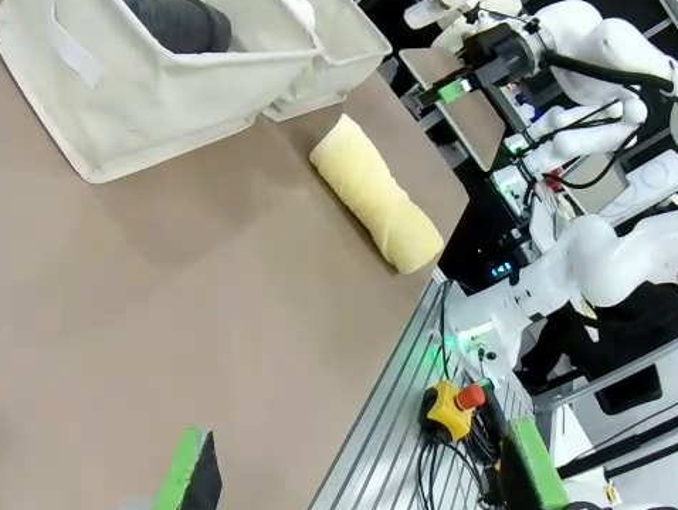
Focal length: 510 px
Input: What is the true 3D distance from the point at 482,171 to the point at 318,183, in m?
Output: 1.382 metres.
Input: Is it the case that the point at 482,171 lies farther from the camera than the point at 382,188? True or false?
Output: True.
Input: I'd like the distance from the camera to the point at 419,347. In m, please.
Output: 0.918 metres.
Input: checking depth order, the point at 355,294 or the point at 385,446 nearer the camera?
Output: The point at 355,294.
Input: distance from camera to the point at 318,183, in m?
Output: 0.665 metres.
Input: Estimate how far the point at 419,347 lies from the point at 382,188 in the physical scene. In m, please.
Output: 0.377 metres.
